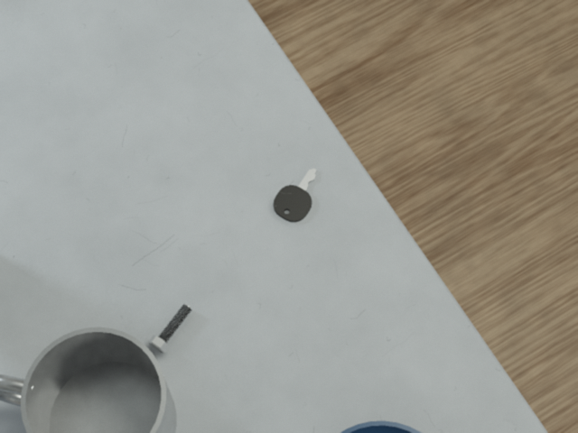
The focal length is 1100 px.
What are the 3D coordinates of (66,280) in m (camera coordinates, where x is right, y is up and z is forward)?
(-0.156, -0.045, 0.771)

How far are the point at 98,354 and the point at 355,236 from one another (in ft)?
0.652

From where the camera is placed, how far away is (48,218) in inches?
31.00

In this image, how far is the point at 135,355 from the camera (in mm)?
713

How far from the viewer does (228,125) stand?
81.7cm

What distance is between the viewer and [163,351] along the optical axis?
29.33 inches

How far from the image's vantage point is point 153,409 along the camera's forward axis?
735 mm

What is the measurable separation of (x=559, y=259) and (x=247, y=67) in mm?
764

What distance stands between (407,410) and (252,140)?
8.96 inches

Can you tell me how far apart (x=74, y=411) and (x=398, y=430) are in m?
0.216

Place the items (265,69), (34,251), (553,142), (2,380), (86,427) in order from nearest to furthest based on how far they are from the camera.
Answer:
1. (2,380)
2. (86,427)
3. (34,251)
4. (265,69)
5. (553,142)

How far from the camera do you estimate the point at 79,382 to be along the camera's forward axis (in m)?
0.741

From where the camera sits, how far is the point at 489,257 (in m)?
1.467

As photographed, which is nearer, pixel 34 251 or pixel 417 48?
pixel 34 251

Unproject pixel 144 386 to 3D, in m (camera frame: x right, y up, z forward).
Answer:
(-0.098, -0.115, 0.740)

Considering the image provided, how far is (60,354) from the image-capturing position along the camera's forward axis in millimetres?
690

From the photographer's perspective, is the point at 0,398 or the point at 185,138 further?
the point at 185,138
